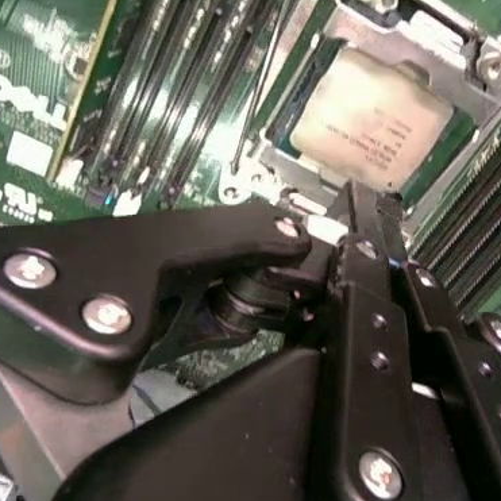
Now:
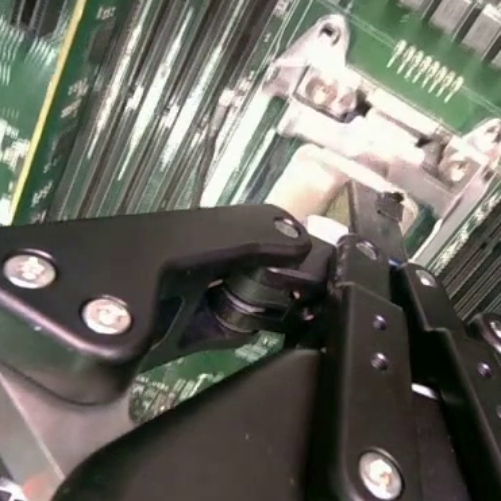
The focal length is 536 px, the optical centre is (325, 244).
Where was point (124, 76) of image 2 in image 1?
out of view
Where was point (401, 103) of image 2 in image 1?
[440, 2]
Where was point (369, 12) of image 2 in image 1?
out of view
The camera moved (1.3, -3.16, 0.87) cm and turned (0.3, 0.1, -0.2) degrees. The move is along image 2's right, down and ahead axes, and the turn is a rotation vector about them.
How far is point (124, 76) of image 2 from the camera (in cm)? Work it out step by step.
In image 1: out of view, so can't triangulate
Estimated depth: about 14.3 cm
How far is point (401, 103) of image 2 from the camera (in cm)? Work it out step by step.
In image 1: (440, 2)
Lens distortion: small
With the camera's turn undone = (440, 2) rotated by (-0.3, -0.1, 0.2) degrees = (440, 6)
Shift in y = 6 - 103 = -97 px
Pixels from centre = 6 - 244 = -238 px
Depth = (focal length * move down - pixels from centre * move ahead) / shift = (536 * (-3.16) - (-238) * 0.87) / (-97) = (-1693.76 - (-207.06)) / (-97) = -1486.7 / (-97) = 15.3 cm
